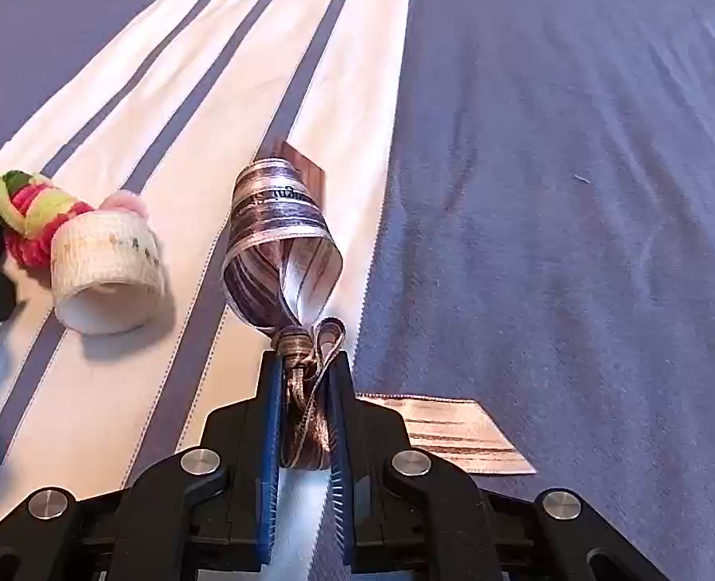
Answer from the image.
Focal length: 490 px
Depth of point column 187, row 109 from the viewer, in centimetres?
About 21.6cm.
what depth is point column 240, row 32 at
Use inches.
About 10.5in.
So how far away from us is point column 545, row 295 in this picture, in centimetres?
About 15.1cm.
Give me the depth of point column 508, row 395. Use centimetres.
About 13.1cm.
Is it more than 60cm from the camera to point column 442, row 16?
No.
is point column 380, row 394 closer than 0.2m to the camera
Yes.
